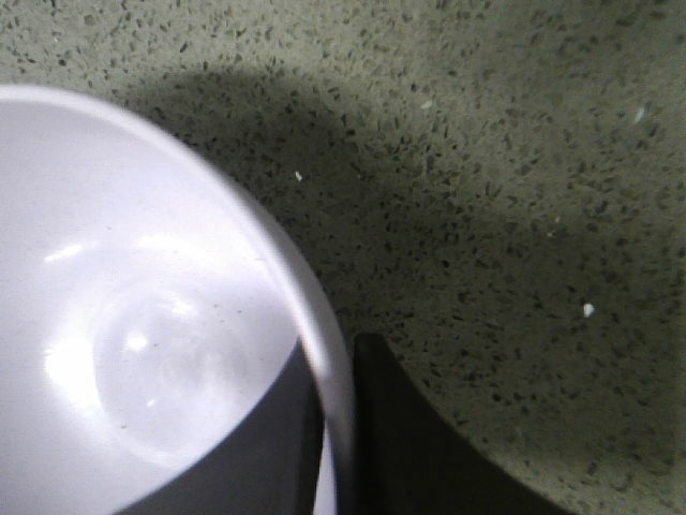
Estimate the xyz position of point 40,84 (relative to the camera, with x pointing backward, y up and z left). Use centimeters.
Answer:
(-16.2, 4.7, 9.1)

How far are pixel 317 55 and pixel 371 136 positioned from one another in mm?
27

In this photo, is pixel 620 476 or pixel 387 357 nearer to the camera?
pixel 387 357

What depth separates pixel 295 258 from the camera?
102 millimetres

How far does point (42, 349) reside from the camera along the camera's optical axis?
0.518 feet

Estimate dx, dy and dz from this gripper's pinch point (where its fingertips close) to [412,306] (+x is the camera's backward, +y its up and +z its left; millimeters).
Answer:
(-29, 11, -19)

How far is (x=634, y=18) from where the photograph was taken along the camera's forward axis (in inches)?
5.48

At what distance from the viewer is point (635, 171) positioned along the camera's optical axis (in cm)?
14.0

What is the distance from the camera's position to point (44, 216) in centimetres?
14.4

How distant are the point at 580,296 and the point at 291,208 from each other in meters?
0.082

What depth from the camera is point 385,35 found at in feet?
0.485

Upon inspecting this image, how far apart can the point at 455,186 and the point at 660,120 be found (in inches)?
2.14

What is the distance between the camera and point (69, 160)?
0.130 m

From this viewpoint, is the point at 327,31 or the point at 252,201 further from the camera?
the point at 327,31

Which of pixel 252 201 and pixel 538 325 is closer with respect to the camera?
pixel 252 201

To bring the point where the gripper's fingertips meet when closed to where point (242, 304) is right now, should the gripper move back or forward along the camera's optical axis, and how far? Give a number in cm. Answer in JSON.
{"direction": "forward", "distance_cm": 2.7}

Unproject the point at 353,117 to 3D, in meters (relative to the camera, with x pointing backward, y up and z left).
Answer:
(-0.149, 0.034, -0.003)

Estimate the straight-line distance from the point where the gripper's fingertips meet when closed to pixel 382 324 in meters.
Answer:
0.032

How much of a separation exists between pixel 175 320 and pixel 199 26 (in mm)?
85

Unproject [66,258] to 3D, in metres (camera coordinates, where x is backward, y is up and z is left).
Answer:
(-0.153, -0.005, 0.079)

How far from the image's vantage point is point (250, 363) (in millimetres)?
151

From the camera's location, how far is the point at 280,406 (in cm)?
8.6

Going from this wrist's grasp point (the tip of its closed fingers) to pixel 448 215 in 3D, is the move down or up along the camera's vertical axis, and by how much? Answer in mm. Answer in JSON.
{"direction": "up", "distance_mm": 37}

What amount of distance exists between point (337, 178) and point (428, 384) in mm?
63

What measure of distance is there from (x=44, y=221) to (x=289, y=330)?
7.3 centimetres
